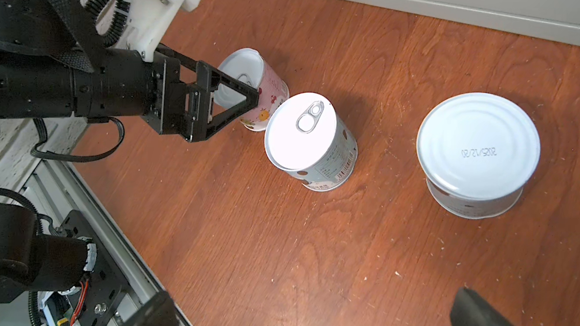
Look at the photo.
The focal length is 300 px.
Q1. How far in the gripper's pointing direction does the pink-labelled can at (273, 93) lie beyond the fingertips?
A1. 26.5 centimetres.

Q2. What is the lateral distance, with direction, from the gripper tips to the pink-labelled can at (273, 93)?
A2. Left: 4.2 centimetres.

